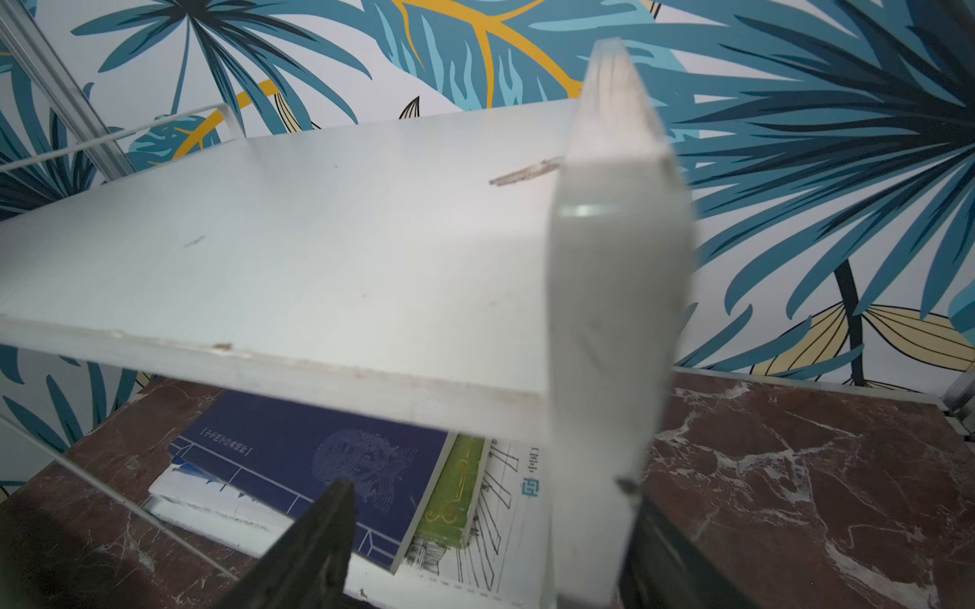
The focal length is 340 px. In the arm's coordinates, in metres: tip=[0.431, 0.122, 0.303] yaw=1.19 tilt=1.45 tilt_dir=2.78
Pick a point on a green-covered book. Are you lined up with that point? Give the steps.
Green-covered book: at (445, 523)
Going straight down, the gripper lands at: (481, 494)
Error right in the picture ≈ -0.032 m
Error up in the picture ≈ 0.037 m, after correcting for the viewing angle (in raw pixels, the point is below the landing spot)
Picture right, in the arm's axes = (cos(yaw), sin(yaw)) = (cos(1.19), sin(1.19)) = (0.372, 0.928)
Picture up, in the arm's axes = (-sin(yaw), cos(yaw)) = (-0.928, 0.372)
Move = error right × picture right + error up × picture up = -0.032 × (0.372, 0.928) + 0.037 × (-0.928, 0.372) = (-0.046, -0.016) m
Target = tip + move = (0.431, 0.122) + (-0.046, -0.016) = (0.385, 0.106) m
Distance to move = √((-0.046)² + (-0.016)²) = 0.049 m
Lined up (within 0.02 m)? 0.049 ≥ 0.02, so no
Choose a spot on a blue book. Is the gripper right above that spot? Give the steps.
Blue book: at (275, 447)
Going straight down, the gripper lands at: (481, 494)
Error right in the picture ≈ -0.142 m
Error up in the picture ≈ 0.079 m
Picture right, in the arm's axes = (cos(yaw), sin(yaw)) = (cos(1.19), sin(1.19)) = (0.372, 0.928)
Picture up, in the arm's axes = (-sin(yaw), cos(yaw)) = (-0.928, 0.372)
Move = error right × picture right + error up × picture up = -0.142 × (0.372, 0.928) + 0.079 × (-0.928, 0.372) = (-0.126, -0.102) m
Target = tip + move = (0.431, 0.122) + (-0.126, -0.102) = (0.305, 0.020) m
Distance to move = √((-0.126)² + (-0.102)²) = 0.162 m
Lined up (within 0.02 m)? 0.162 ≥ 0.02, so no
